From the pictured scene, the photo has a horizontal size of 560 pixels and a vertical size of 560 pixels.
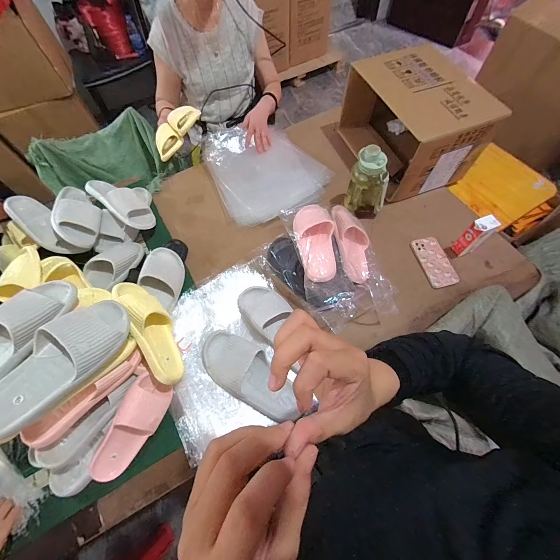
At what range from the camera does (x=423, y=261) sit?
78.3 cm

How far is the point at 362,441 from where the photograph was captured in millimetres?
372

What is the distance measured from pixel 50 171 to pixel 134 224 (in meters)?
0.635

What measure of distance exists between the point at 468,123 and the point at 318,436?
2.704ft

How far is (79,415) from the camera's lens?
1.729 feet

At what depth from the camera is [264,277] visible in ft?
2.511

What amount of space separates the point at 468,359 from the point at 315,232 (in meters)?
0.467

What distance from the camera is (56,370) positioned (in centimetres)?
48.3

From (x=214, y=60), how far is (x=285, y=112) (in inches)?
42.11

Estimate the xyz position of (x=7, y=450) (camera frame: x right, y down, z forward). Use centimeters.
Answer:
(-61.7, 38.5, 61.9)

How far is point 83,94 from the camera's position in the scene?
5.360 ft

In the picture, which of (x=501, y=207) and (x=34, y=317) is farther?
(x=501, y=207)

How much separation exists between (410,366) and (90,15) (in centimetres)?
229.0

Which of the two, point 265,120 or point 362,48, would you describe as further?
point 362,48

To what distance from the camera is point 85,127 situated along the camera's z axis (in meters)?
1.492

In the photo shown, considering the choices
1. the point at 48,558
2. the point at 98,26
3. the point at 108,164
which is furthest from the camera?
the point at 98,26

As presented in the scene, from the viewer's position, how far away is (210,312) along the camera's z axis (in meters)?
0.727

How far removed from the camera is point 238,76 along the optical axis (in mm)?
998

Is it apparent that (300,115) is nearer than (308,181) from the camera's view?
No

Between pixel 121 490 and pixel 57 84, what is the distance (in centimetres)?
174.7

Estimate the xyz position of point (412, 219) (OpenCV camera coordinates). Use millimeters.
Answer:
(414, -188, 851)

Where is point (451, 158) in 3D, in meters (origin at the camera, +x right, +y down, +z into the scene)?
(0.477, -0.339, 0.762)

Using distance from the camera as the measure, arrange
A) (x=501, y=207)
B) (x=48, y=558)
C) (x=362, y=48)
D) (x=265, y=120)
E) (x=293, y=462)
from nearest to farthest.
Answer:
(x=293, y=462)
(x=48, y=558)
(x=501, y=207)
(x=265, y=120)
(x=362, y=48)
